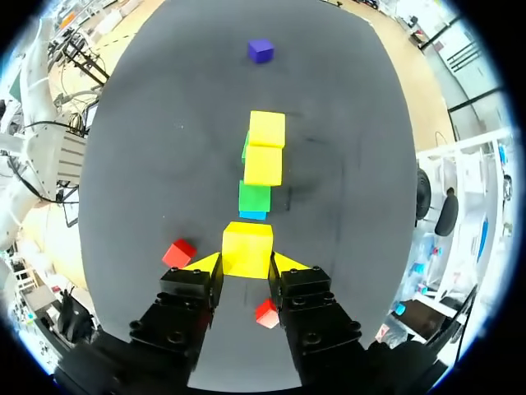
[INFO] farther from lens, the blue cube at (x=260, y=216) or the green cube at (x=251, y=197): the blue cube
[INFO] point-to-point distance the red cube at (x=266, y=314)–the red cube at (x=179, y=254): 14 cm
